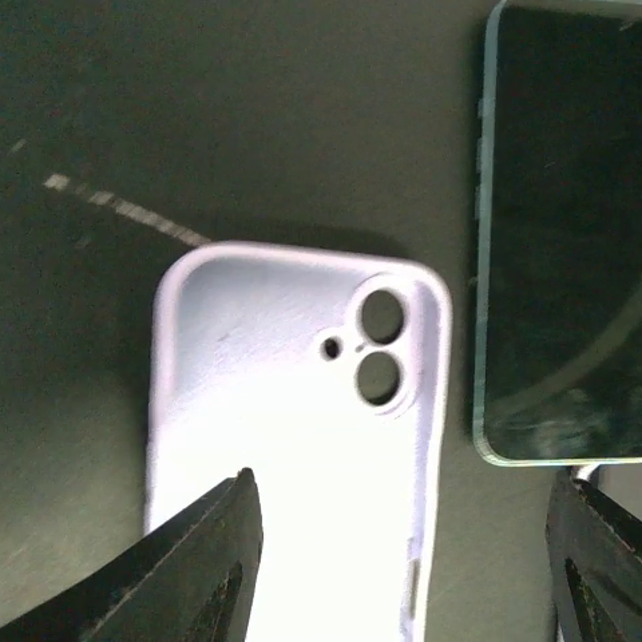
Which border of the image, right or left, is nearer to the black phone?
right
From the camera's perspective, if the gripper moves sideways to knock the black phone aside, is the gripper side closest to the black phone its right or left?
right
